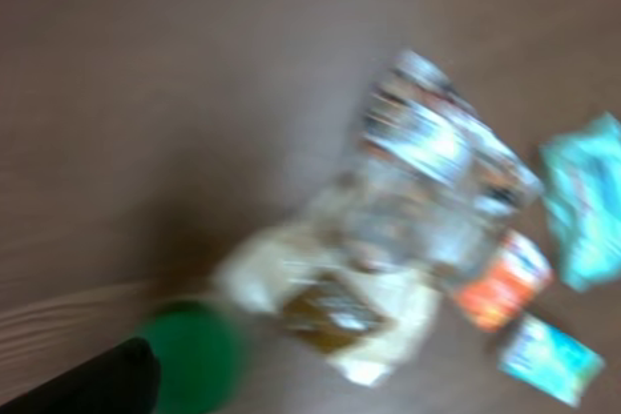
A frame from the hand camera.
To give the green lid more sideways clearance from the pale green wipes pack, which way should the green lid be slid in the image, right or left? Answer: left
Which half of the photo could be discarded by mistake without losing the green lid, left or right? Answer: right
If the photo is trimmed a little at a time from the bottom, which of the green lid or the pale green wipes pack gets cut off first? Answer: the green lid
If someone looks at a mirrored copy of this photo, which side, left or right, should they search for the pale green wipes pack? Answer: left
